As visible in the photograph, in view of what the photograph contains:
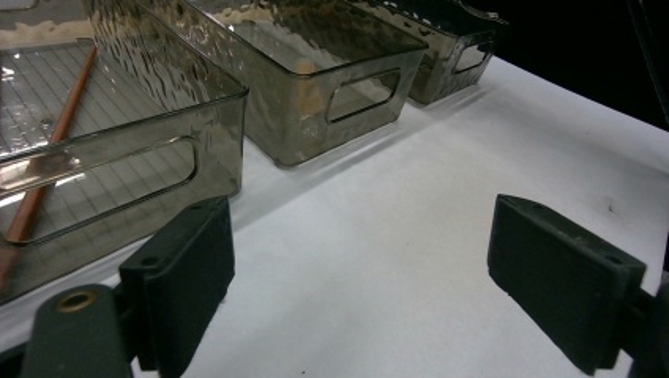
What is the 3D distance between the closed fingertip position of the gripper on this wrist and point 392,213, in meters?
0.14

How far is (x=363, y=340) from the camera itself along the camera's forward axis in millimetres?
175

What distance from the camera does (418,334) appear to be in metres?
0.18

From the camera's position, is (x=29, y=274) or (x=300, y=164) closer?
(x=29, y=274)

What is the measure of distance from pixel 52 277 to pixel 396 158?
242mm

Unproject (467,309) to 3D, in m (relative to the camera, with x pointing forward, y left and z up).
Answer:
(0.201, -0.080, -0.072)

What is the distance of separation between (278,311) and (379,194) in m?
0.12

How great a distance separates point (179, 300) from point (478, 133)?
35.6 cm

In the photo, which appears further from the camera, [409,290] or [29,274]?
[409,290]

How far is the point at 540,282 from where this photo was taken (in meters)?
0.08

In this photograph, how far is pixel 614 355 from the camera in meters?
0.07

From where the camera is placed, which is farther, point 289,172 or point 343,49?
point 343,49

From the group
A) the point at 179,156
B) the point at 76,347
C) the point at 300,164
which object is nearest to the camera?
the point at 76,347

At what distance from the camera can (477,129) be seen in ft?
1.19

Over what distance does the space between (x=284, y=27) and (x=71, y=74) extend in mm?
234

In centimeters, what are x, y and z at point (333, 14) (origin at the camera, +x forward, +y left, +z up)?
(35.2, -0.1, 18.0)

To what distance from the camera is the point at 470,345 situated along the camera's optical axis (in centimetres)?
18.5

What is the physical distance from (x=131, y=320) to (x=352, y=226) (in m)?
0.17

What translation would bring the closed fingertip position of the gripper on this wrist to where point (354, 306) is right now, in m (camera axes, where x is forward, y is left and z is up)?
(0.075, -0.001, -0.058)

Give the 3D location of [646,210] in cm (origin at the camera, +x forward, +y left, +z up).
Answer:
(31.7, -29.3, -2.0)

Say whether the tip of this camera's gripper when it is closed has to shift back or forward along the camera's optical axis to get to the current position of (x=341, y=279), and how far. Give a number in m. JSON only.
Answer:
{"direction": "forward", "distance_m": 0.086}

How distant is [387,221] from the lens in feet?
0.79

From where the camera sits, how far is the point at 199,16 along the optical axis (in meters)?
0.25

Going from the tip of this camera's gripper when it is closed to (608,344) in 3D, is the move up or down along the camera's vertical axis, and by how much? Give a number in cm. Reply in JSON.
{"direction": "down", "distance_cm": 2.4}

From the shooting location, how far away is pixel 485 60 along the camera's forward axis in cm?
42.2

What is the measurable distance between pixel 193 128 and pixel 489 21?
1.320ft

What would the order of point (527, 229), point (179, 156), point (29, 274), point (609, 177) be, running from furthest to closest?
point (609, 177) → point (179, 156) → point (29, 274) → point (527, 229)
